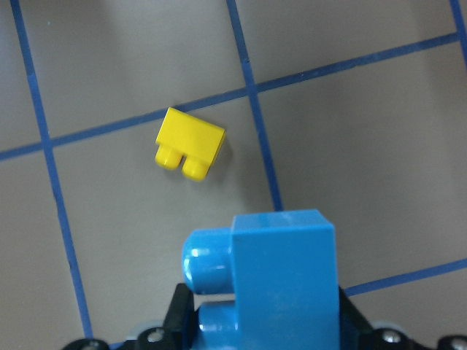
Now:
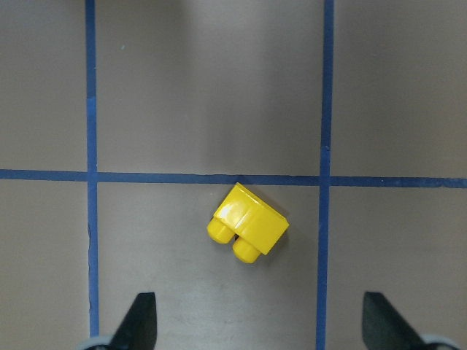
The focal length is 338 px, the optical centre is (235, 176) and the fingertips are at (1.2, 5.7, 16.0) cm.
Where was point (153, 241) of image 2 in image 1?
[113, 188]
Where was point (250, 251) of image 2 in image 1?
[198, 167]
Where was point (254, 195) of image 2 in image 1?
[188, 115]
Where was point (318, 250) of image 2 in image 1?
[262, 155]
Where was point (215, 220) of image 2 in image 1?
[160, 147]
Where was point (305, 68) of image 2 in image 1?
out of view
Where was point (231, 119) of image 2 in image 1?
[154, 58]
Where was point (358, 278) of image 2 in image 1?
[305, 172]
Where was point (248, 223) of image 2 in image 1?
[188, 140]
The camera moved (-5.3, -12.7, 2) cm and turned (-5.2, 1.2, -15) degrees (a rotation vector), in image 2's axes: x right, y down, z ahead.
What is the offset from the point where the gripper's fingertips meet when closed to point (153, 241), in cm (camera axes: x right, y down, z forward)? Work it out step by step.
In image 1: (113, 188)
Lens distortion: small
With the camera's turn undone = (113, 188) rotated by (5.2, -1.2, 15) degrees = (109, 124)
Shift in y = 124 - 241 = -117 px
Pixels from centre = 124 - 176 = -52 px
Depth = (focal length * move down - pixels from centre * move ahead) / shift = (338 * (-12.7) - (-52) * 2) / (-117) = (-4292.6 - (-104)) / (-117) = -4188.6 / (-117) = 35.8 cm
Right of the camera = (x - centre x) * depth / focal length = (153 - 235) * 35.8 / 338 = -8.7 cm
Down from the camera = (y - centre y) * depth / focal length = (241 - 176) * 35.8 / 338 = 6.9 cm
Offset = (right, down, depth) - fingertips = (-8.7, 6.9, 35.8) - (1.2, 5.7, 16.0) = (-9.9, 1.2, 19.8) cm
Would the fingertips close on that exact spot? no
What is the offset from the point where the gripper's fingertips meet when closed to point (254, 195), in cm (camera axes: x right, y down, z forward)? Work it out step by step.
In image 1: (188, 115)
Lens distortion: small
With the camera's turn undone = (188, 115) rotated by (5.2, -1.2, 15) degrees = (202, 71)
Shift in y = 71 - 195 = -124 px
Pixels from centre = 71 - 176 = -105 px
Depth = (focal length * move down - pixels from centre * move ahead) / shift = (338 * (-12.7) - (-105) * 2) / (-124) = (-4292.6 - (-210)) / (-124) = -4082.6 / (-124) = 32.9 cm
Right of the camera = (x - centre x) * depth / focal length = (254 - 235) * 32.9 / 338 = 1.8 cm
Down from the camera = (y - centre y) * depth / focal length = (195 - 176) * 32.9 / 338 = 1.8 cm
Offset = (right, down, depth) - fingertips = (1.8, 1.8, 32.9) - (1.2, 5.7, 16.0) = (0.6, -3.9, 16.9) cm
Would the fingertips close on that exact spot? no
